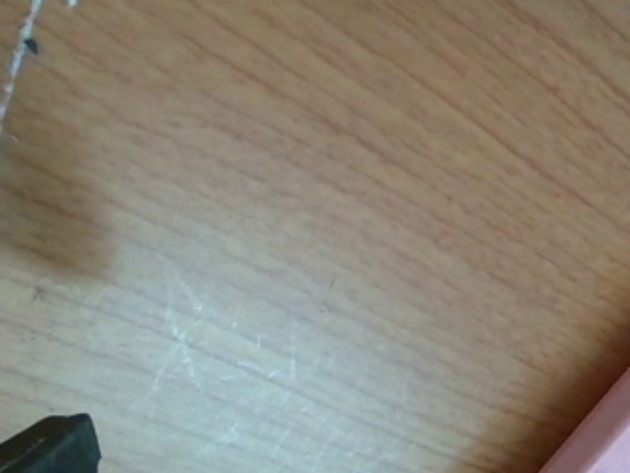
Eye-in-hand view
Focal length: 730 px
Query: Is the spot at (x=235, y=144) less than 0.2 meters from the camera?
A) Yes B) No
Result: A
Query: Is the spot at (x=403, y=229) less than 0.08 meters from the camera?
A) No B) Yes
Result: A
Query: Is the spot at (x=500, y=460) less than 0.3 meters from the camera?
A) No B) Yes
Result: B
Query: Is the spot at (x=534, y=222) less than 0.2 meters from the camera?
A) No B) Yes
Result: B
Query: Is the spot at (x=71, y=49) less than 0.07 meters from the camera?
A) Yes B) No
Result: B
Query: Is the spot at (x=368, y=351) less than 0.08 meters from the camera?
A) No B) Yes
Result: A
